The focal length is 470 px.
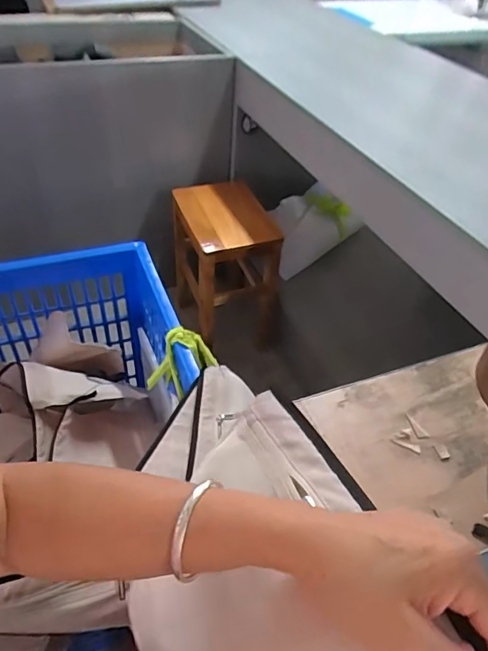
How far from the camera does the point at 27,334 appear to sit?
3.454 feet

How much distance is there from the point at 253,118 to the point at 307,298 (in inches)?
20.36

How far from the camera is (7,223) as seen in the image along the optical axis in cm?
164.1

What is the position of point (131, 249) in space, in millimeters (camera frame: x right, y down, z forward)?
(-239, -162, 1006)

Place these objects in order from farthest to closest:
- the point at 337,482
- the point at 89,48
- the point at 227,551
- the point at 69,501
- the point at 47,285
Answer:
the point at 89,48 > the point at 47,285 > the point at 337,482 > the point at 69,501 > the point at 227,551

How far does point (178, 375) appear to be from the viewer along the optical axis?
87.6 centimetres

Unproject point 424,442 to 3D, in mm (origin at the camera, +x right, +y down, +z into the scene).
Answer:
(162, 106, 424)

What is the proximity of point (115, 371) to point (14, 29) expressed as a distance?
3.097ft

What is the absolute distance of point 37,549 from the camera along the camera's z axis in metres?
0.30

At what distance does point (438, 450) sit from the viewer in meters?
0.42

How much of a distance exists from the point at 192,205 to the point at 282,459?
963mm

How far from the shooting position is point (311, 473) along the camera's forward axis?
1.185 ft

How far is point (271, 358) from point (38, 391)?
0.67 metres

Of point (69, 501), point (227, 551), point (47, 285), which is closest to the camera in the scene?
point (227, 551)

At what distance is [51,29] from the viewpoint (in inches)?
48.26

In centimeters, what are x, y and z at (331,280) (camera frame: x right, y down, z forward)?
(23.5, -12.0, 125.8)

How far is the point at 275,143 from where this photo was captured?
4.577 ft

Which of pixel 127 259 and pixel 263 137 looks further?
pixel 263 137

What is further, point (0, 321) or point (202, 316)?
point (202, 316)

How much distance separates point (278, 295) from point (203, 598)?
39.22 inches

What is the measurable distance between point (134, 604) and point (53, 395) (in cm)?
53.8

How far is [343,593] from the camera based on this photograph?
257mm
